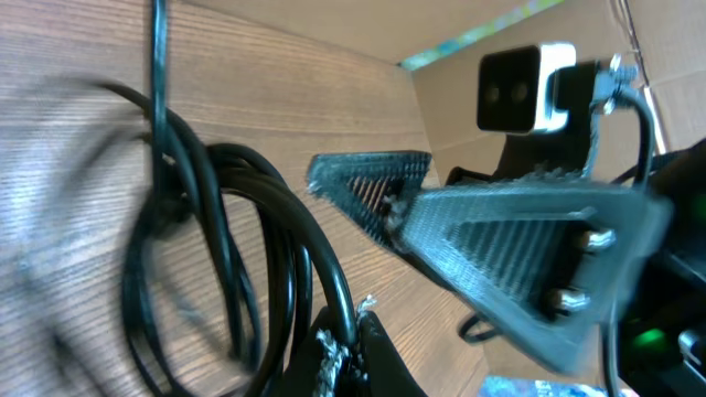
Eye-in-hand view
The spot at pixel (x=201, y=115) lies at roughly 423 mm from the camera.
The 3D distance between the spot at pixel (x=589, y=70) and the spot at pixel (x=201, y=115) comes to 391 mm.
Measured from the camera, the spot at pixel (x=191, y=97) is 418 mm away.
From the camera, the spot at pixel (x=453, y=114) is more distant than the spot at pixel (x=666, y=41) by 241 mm.
The spot at pixel (x=634, y=25) sits deeper in the scene than the spot at pixel (x=589, y=70), by 495 mm.
